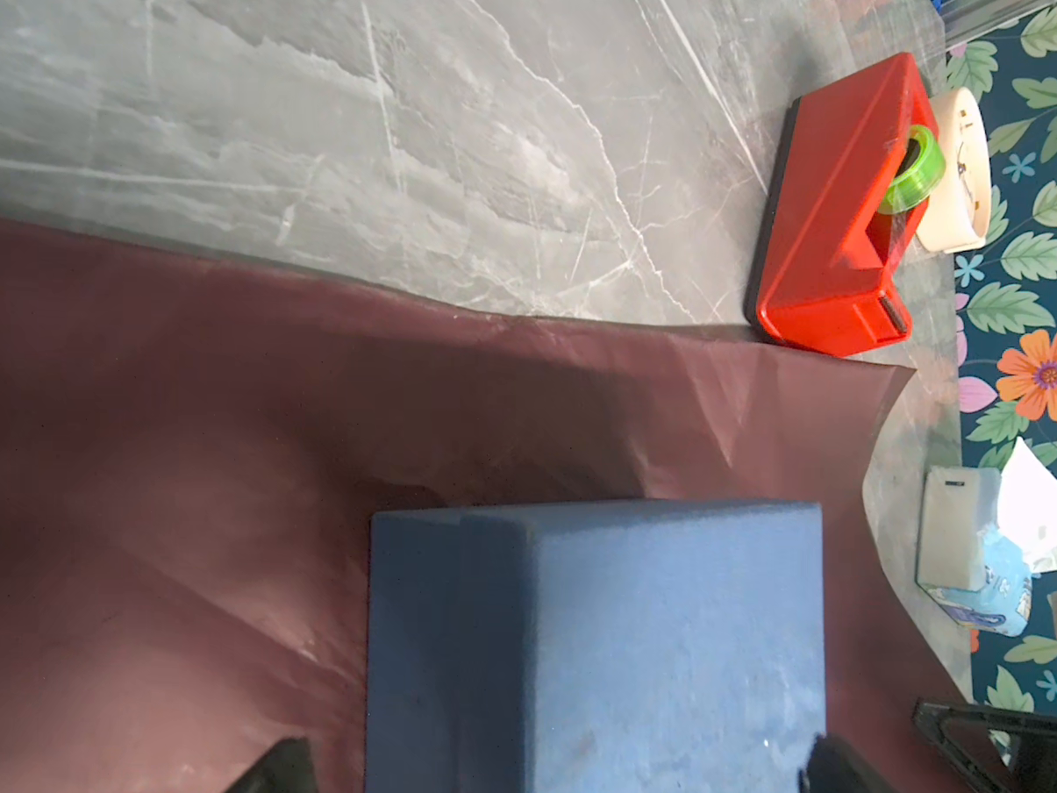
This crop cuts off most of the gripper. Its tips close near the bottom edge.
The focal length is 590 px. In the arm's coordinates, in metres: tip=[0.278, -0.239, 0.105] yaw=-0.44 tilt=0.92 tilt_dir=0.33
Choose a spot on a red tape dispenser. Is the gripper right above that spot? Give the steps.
Red tape dispenser: at (860, 160)
Where the gripper would land: (328, 664)
Gap right in the picture ≈ 0.245 m
Gap up in the picture ≈ 0.210 m
Picture right, in the arm's axes = (cos(yaw), sin(yaw)) = (cos(-0.44), sin(-0.44)) = (0.905, -0.426)
Picture up, in the arm's axes = (-sin(yaw), cos(yaw)) = (0.426, 0.905)
Move = gap right × picture right + gap up × picture up = 0.245 × (0.905, -0.426) + 0.210 × (0.426, 0.905) = (0.311, 0.086) m
Goal = tip + move = (0.278, -0.239) + (0.311, 0.086) = (0.589, -0.153) m
Length of the move = √(0.311² + 0.086²) = 0.323 m
Lined up (within 0.02 m)? 0.323 ≥ 0.02, so no
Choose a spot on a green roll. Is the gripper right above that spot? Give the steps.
Green roll: at (924, 160)
Where the gripper would land: (328, 664)
Gap right in the picture ≈ 0.268 m
Gap up in the picture ≈ 0.209 m
Picture right, in the arm's axes = (cos(yaw), sin(yaw)) = (cos(-0.44), sin(-0.44)) = (0.905, -0.426)
Picture up, in the arm's axes = (-sin(yaw), cos(yaw)) = (0.426, 0.905)
Move = gap right × picture right + gap up × picture up = 0.268 × (0.905, -0.426) + 0.209 × (0.426, 0.905) = (0.332, 0.075) m
Goal = tip + move = (0.278, -0.239) + (0.332, 0.075) = (0.610, -0.164) m
Length of the move = √(0.332² + 0.075²) = 0.340 m
Lined up (within 0.02 m)? 0.340 ≥ 0.02, so no
